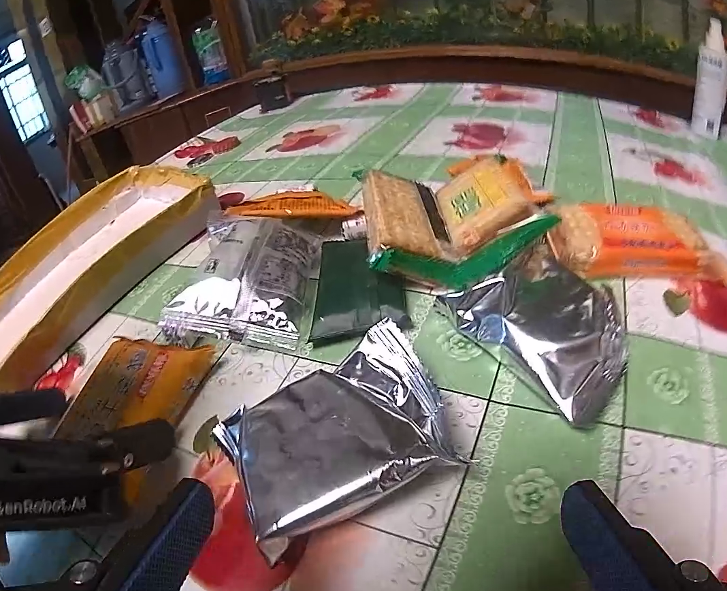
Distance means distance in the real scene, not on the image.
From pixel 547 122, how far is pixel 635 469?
0.417m

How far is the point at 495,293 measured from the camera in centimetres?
18.3

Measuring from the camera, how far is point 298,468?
132mm

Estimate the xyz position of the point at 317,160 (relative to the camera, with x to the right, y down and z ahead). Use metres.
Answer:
(-0.047, -0.138, 0.411)

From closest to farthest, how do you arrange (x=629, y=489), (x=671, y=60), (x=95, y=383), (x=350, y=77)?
(x=629, y=489) < (x=95, y=383) < (x=671, y=60) < (x=350, y=77)

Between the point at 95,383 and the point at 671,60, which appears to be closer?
the point at 95,383

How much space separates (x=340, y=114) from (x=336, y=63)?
85.7 cm

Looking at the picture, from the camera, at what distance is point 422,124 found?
1.484 ft

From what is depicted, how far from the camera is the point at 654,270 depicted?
0.659 ft

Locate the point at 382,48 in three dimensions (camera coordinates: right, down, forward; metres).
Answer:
(0.048, -0.804, 1.187)

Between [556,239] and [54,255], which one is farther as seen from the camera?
[54,255]

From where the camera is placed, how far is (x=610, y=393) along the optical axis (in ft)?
0.477

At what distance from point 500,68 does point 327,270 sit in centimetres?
112.6

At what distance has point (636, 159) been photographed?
1.098ft

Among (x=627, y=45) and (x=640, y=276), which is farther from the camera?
(x=627, y=45)

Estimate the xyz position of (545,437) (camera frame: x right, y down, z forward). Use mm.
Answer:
(72, 54, 148)

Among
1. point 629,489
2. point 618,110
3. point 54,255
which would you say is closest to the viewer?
point 629,489

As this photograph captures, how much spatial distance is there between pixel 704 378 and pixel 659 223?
11.0cm

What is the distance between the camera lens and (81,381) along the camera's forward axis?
8.89 inches

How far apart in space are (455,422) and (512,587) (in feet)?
0.233

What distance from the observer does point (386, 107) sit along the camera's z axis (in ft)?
1.761

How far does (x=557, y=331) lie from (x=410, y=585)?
0.382 ft

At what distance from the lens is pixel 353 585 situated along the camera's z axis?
117 mm
